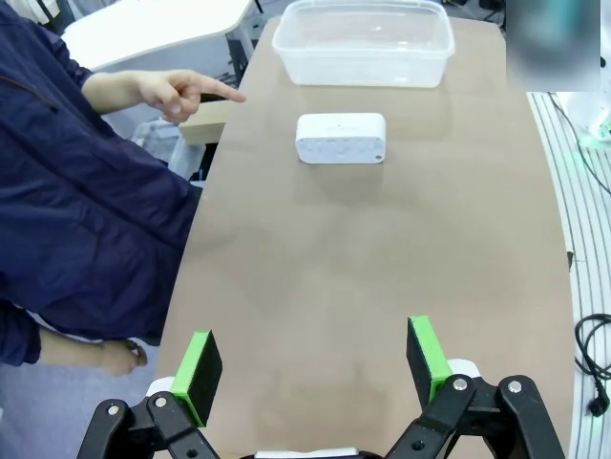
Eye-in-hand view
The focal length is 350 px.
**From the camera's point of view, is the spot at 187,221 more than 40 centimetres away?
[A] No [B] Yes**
[B] Yes

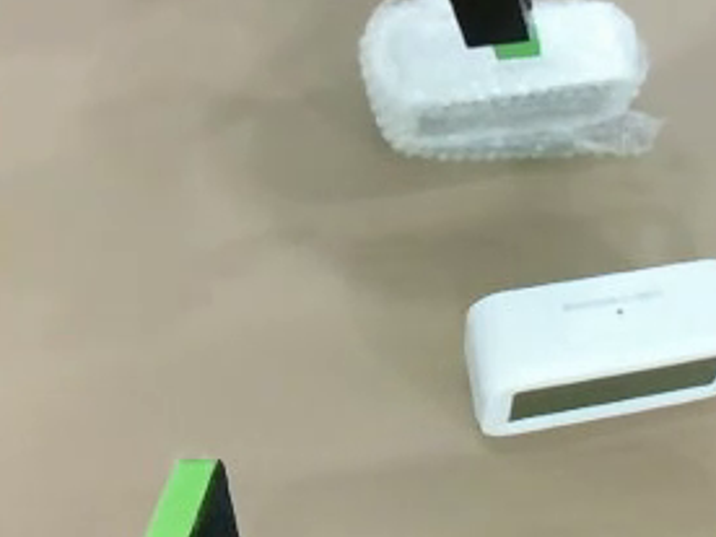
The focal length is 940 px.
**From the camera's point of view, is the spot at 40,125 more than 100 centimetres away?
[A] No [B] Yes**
[A] No

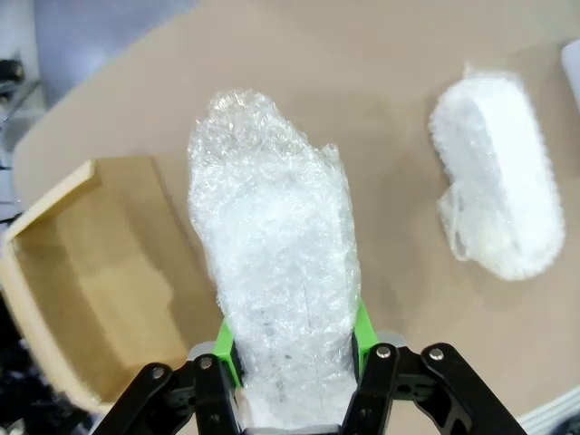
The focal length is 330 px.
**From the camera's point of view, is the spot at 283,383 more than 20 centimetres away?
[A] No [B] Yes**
[A] No

